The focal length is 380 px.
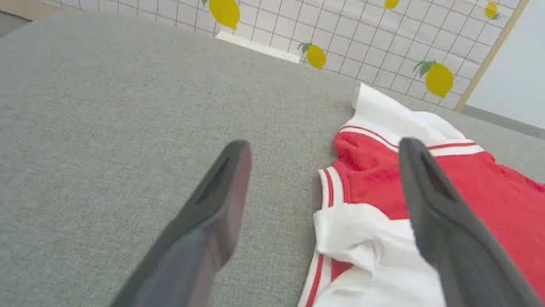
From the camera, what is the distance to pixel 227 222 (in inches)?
3.50

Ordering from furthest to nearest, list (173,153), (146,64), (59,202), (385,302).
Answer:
(146,64)
(173,153)
(59,202)
(385,302)

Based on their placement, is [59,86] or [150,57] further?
[150,57]

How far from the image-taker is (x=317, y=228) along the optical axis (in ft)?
0.81

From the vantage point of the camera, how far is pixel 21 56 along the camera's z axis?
0.36 meters

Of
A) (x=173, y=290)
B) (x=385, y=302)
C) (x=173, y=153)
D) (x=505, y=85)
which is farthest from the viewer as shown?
(x=505, y=85)

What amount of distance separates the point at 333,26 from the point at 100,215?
0.81m

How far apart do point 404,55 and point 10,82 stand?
0.85m

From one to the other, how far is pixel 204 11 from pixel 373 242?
2.806ft

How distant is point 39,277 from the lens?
0.705ft

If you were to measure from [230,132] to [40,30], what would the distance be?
0.25 metres

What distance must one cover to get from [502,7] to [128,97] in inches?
34.78

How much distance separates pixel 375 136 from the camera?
345 mm

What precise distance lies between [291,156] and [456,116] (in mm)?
281

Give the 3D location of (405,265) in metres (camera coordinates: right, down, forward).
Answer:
(0.086, 0.073, 0.243)

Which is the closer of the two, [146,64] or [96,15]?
[146,64]

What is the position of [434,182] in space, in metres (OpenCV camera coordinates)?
(0.039, 0.007, 0.087)

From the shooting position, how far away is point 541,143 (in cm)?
48.3

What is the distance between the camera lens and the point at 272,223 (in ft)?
0.87

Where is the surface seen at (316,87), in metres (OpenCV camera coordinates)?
(0.051, -0.076, 0.427)

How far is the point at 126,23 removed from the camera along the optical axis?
1.492 ft

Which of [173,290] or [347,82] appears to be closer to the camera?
[173,290]

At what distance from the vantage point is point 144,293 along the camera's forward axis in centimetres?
6.8
